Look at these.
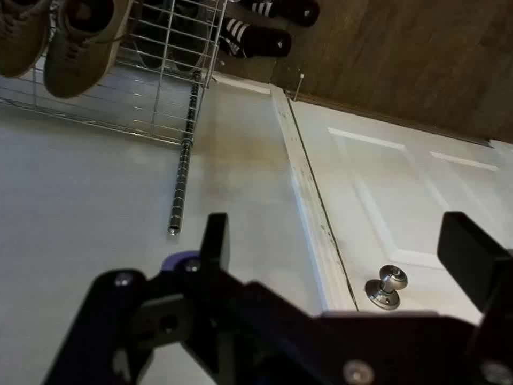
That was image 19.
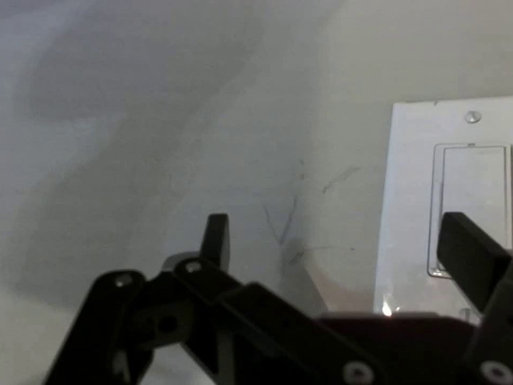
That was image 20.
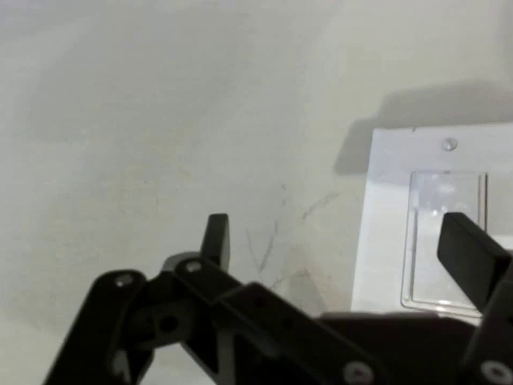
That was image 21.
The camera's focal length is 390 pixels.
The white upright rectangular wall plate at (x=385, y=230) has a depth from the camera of 19.5 centimeters.
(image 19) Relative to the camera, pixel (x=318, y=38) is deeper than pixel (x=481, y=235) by 126.0 centimeters.
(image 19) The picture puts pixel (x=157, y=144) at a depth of 92.3 centimeters.
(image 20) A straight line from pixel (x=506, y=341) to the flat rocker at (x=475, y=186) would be 12.1 centimeters long.
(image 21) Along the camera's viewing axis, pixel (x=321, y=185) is 22.4 centimeters out.
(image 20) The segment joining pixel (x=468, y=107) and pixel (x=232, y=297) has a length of 17.1 centimeters.
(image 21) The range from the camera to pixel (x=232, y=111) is 27.5 centimeters.
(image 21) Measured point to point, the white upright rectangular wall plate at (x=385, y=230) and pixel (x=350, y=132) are 6.3 centimeters apart.
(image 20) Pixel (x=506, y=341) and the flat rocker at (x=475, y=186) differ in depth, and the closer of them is pixel (x=506, y=341).
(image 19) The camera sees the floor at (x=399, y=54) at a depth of 146.1 centimeters.
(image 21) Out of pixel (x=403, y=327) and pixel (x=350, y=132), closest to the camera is pixel (x=403, y=327).
